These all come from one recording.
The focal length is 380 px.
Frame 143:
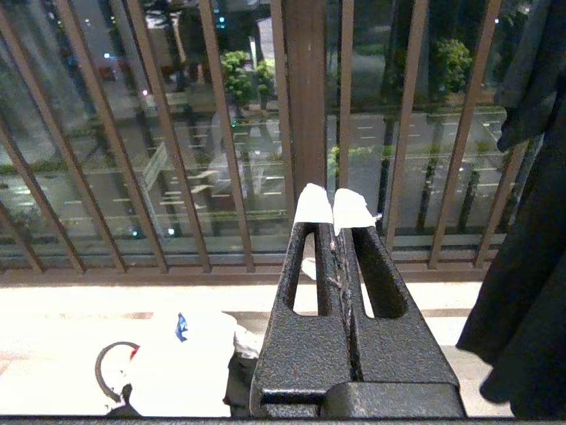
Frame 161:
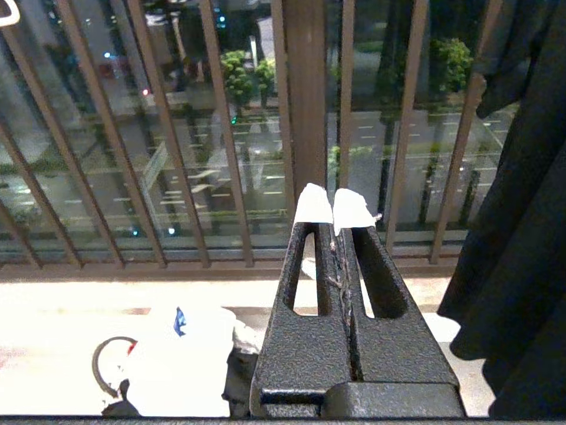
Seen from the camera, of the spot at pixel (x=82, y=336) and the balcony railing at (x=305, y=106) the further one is the spot at pixel (x=82, y=336).
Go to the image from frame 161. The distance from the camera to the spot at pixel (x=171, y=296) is 108 centimetres.
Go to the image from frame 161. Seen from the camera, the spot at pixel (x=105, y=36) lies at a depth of 71 centimetres.
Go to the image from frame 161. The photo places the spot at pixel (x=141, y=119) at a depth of 82 centimetres.
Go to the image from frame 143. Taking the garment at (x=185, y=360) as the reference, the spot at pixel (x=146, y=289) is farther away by 35 centimetres.
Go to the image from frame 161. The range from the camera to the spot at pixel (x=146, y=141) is 85 centimetres.
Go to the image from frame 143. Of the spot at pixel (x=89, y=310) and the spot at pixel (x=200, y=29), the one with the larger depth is the spot at pixel (x=89, y=310).
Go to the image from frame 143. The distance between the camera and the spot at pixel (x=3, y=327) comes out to 125 centimetres.
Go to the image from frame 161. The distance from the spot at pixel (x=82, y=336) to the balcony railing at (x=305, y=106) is 101 centimetres.
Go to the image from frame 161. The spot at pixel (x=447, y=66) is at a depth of 69 centimetres.
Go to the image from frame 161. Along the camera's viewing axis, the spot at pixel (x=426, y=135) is 78 centimetres out.
